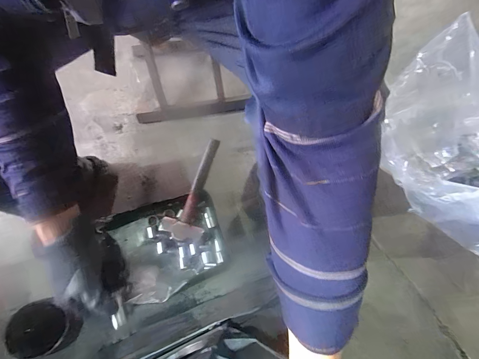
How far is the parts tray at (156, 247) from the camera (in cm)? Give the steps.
Opposite edges: (102, 229), (210, 197)
Real size ≈ 27.2 cm
Size in pixels = √((210 - 102)² + (229 - 197)²) = 113 px
Focal length ≈ 280 px
Depth = focal length · real size / size in pixels = 280 · 27.2 / 113 = 67.4 cm
